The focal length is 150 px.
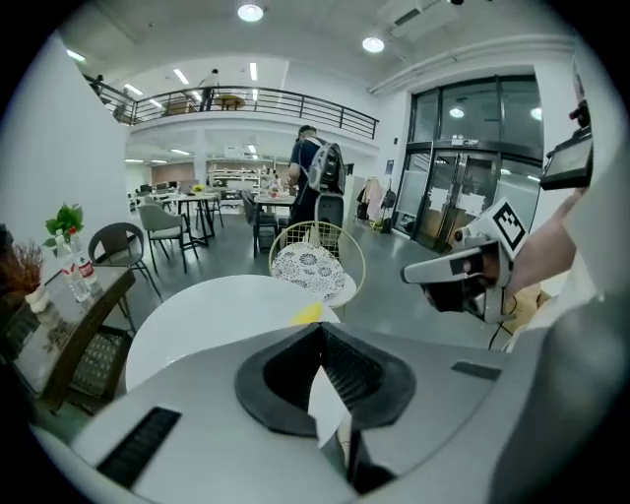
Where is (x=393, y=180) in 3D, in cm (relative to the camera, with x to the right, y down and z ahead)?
(223.9, -208.9, 389.8)

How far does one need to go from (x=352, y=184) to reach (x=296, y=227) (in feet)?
14.203

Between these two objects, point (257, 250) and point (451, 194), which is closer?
point (257, 250)

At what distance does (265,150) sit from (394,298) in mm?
4803

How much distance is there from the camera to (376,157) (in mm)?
4420

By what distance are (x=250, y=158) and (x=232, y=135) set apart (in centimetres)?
83.6

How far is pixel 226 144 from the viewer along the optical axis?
3.232 metres

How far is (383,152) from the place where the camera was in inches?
159.80

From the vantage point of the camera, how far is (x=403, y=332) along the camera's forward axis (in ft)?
3.773

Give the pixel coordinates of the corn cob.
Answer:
(307,313)

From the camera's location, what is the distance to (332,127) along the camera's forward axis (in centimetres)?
354.0

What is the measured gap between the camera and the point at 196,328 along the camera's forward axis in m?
0.271

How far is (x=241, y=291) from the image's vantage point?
0.415 metres

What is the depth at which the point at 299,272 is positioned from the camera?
2.707ft

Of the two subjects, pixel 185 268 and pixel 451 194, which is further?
pixel 451 194

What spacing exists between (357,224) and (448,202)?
99.85 inches

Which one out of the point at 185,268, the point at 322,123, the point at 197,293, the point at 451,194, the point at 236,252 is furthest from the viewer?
the point at 322,123

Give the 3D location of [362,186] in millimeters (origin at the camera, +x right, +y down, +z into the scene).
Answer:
(1517, -2172, 4665)
